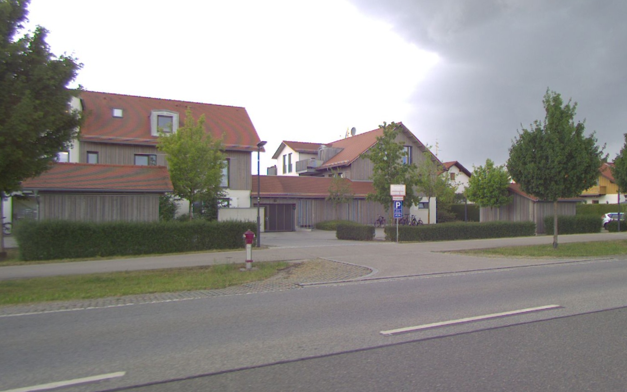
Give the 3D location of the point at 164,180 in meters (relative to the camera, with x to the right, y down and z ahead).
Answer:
(-6.19, -0.62, 19.42)

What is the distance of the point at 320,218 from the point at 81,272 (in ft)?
80.9

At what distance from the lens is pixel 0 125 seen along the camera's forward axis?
370 inches

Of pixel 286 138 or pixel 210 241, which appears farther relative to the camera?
pixel 286 138

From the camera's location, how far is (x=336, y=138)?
5687cm

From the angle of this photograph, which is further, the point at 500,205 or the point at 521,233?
the point at 500,205

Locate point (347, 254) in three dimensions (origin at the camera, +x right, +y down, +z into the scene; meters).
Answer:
(1.22, 1.93, 15.36)

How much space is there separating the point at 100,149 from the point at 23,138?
74.9 feet

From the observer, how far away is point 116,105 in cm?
3439

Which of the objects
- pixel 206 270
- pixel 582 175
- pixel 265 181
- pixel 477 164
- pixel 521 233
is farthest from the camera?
pixel 265 181

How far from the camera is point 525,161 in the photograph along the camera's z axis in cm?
1760

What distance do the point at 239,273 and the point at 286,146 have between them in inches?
1724

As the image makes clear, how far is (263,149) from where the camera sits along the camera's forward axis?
3447cm

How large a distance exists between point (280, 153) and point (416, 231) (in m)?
36.4

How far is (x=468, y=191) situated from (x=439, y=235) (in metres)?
8.14

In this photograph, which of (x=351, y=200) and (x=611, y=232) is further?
(x=351, y=200)

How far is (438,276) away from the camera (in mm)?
9317

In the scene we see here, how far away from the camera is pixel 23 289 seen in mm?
10550

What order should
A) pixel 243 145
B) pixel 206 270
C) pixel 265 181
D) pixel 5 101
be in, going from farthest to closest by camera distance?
pixel 265 181, pixel 243 145, pixel 206 270, pixel 5 101

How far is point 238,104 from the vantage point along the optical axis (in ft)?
131

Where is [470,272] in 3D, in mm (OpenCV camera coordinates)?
(3619, 1692, 9880)

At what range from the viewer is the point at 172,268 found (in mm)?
12949

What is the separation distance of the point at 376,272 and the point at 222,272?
4.38 metres
